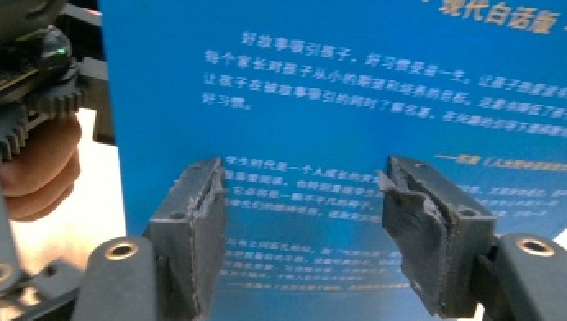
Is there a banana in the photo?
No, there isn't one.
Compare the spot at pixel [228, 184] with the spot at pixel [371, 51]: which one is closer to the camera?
The spot at pixel [371, 51].
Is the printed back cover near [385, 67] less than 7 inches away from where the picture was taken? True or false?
True.
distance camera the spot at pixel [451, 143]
3.9 inches.
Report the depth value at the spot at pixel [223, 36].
3.4 inches.
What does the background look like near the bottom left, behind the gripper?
It is a bright, pale surface, nearly white.
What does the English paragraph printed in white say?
The white printed paragraphs are in Chinese characters, not English.
